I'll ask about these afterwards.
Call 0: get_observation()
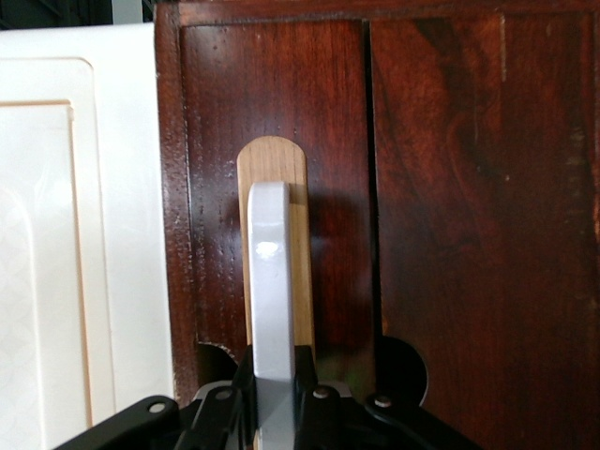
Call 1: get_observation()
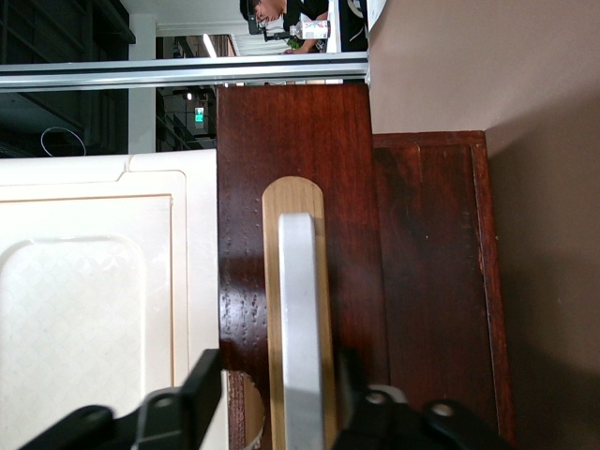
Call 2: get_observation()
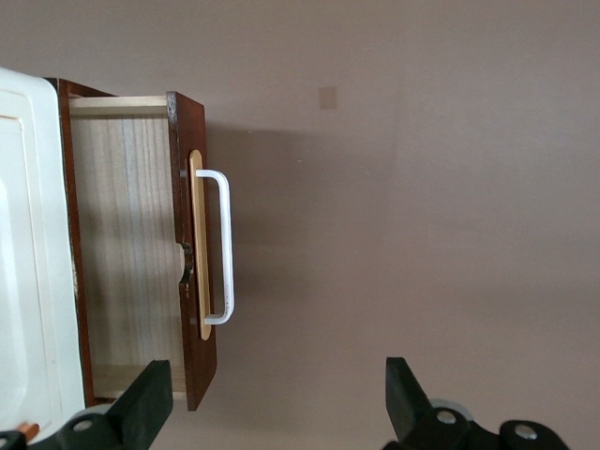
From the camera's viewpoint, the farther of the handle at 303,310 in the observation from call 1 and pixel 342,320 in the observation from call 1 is pixel 342,320 in the observation from call 1.
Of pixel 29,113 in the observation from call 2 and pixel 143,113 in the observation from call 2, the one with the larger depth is pixel 143,113 in the observation from call 2.
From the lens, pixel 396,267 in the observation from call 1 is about 0.27 m away.
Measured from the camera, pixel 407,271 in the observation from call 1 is 0.27 m away.
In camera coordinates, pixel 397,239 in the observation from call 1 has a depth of 0.27 m.
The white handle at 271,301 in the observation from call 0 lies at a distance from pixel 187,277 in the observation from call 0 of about 0.05 m.
